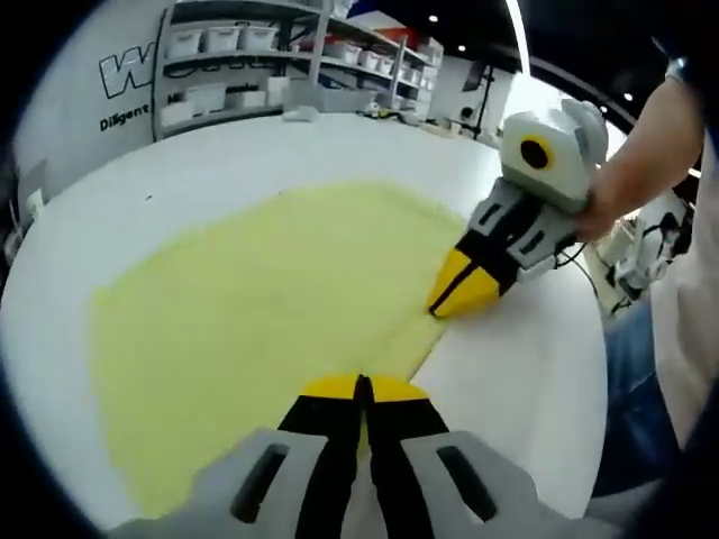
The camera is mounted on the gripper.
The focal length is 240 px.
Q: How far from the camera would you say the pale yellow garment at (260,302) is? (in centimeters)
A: 15 centimeters.
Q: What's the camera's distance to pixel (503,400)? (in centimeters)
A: 12 centimeters.
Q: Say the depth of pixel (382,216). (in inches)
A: 10 inches.
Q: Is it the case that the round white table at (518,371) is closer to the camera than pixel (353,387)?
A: No.
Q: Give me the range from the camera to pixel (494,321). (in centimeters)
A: 17 centimeters.
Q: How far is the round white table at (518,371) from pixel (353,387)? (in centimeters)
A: 13 centimeters.
